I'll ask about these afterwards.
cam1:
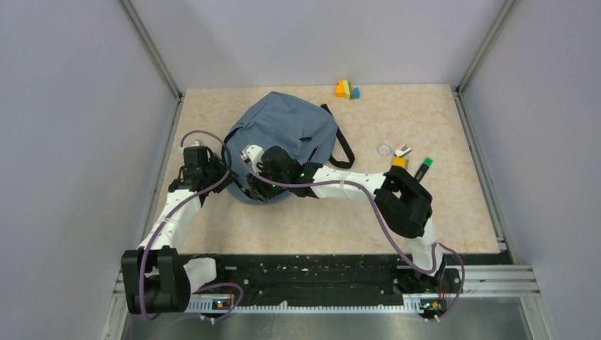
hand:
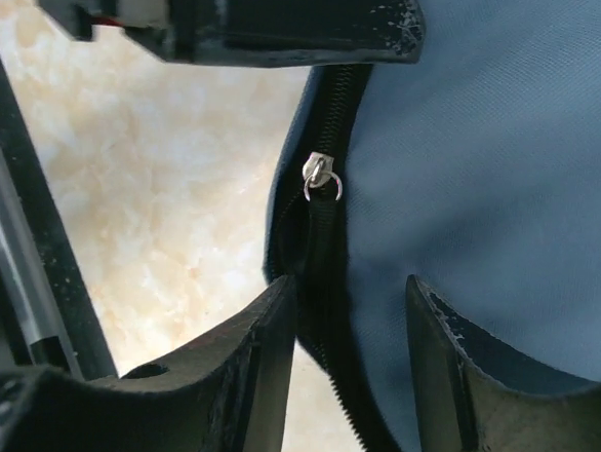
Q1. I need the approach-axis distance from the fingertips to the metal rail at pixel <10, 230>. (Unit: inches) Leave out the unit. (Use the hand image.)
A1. 4.0

